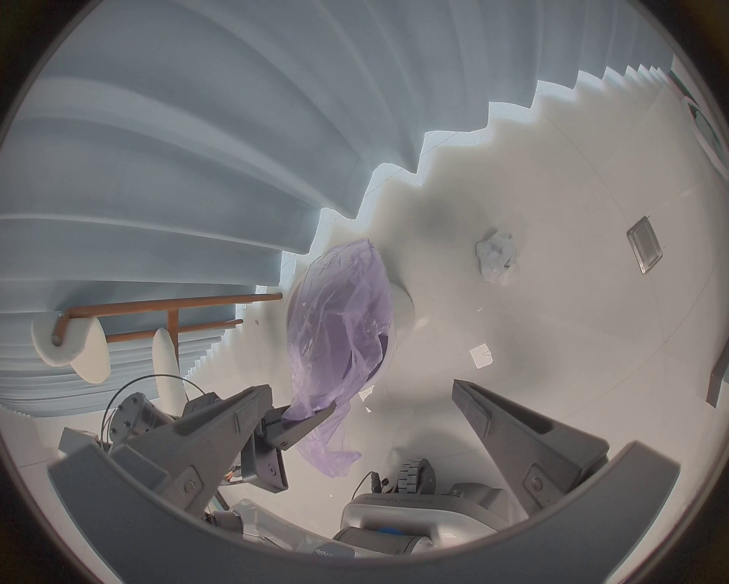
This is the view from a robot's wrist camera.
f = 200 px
range to point (199,325): 717 millimeters
sensor-to-point (333,157) distance: 385 millimeters
front-most of point (395,462), point (214,349): point (395,462)
point (359,193) range from camera: 510 millimeters
point (354,230) z-depth: 596 millimeters
depth to point (508,151): 373 millimeters
